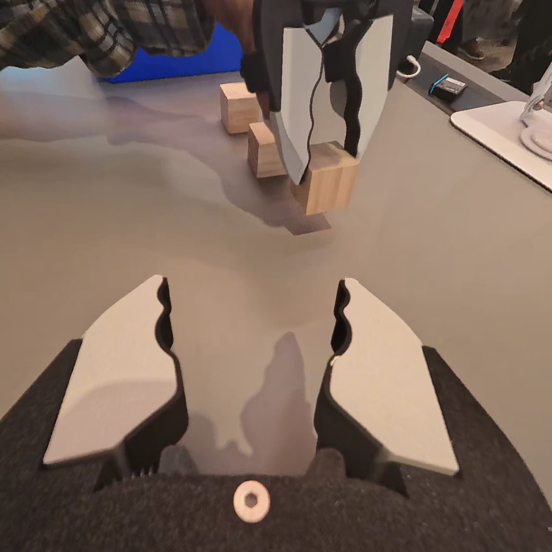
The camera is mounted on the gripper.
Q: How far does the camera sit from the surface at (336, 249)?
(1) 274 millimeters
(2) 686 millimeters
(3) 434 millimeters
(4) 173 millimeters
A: 1
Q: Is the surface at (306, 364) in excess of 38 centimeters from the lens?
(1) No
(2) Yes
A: 1
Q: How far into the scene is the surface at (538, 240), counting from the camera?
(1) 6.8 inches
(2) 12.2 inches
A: 2
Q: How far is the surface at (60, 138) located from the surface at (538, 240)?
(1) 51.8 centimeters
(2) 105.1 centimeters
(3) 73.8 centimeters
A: 1
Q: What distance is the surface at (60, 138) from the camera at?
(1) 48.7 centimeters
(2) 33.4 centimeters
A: 2
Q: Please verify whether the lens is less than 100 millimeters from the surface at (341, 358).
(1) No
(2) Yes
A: 2
